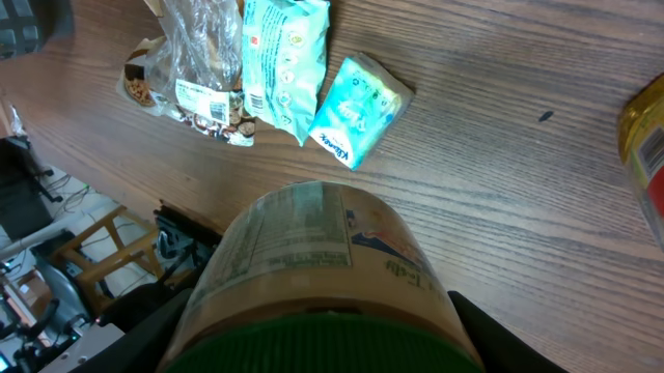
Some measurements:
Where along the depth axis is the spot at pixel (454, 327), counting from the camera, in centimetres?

Approximately 6.7 centimetres.

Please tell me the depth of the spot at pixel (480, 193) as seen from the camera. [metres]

Approximately 0.255 metres.

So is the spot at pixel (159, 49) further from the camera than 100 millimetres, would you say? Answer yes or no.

Yes.

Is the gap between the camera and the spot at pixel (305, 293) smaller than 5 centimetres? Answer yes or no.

No.

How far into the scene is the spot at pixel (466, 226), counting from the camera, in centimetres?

Approximately 27.4 centimetres.

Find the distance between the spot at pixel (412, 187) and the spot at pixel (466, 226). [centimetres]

Approximately 5.4 centimetres.

